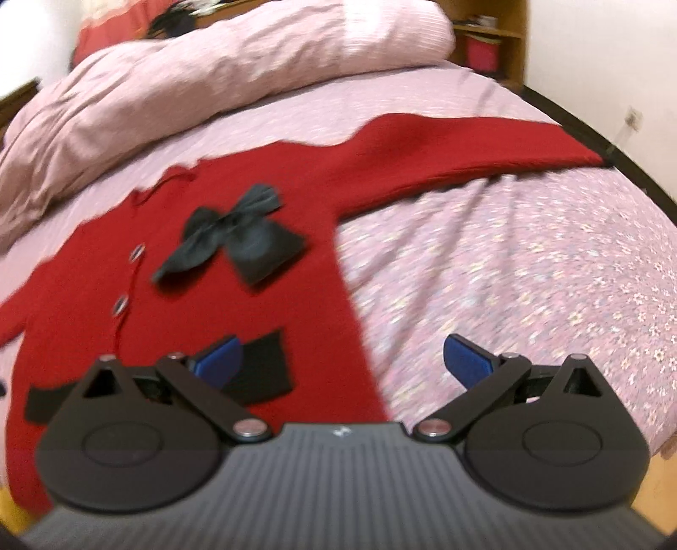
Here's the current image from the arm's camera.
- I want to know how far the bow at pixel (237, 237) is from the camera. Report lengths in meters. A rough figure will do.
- 0.29 m
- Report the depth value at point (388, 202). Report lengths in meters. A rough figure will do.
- 0.31 m
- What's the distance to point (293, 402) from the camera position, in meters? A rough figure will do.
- 0.19 m
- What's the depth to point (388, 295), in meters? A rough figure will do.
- 0.24 m
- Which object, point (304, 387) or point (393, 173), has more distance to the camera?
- Point (393, 173)
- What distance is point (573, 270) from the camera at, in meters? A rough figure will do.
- 0.23 m
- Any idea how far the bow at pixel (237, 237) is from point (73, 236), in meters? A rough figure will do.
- 0.35 m
